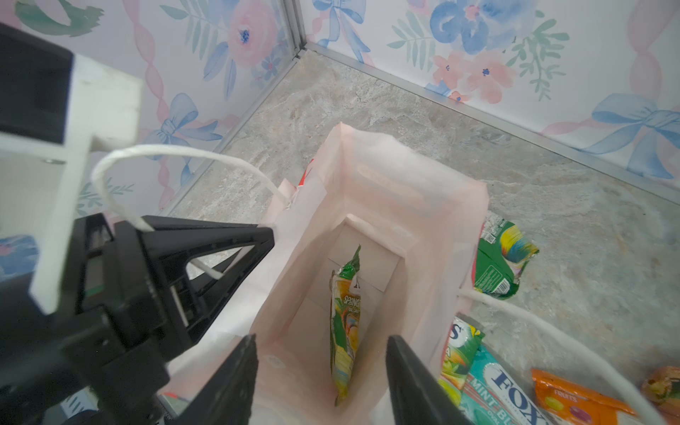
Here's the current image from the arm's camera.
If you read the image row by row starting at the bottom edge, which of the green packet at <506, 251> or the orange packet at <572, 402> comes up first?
The orange packet.

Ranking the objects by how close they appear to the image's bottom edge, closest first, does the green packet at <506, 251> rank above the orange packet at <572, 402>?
No.

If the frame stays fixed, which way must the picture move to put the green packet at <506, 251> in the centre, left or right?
Left.

